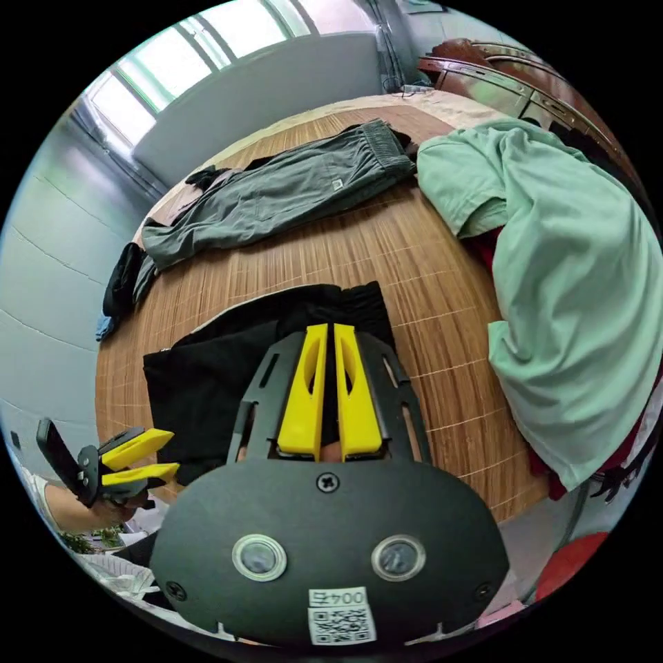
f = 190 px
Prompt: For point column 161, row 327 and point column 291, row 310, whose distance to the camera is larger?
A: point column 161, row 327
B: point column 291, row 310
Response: A

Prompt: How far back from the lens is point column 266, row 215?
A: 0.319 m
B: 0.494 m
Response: A

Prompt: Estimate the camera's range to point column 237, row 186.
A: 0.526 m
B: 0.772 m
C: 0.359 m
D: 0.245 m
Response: C

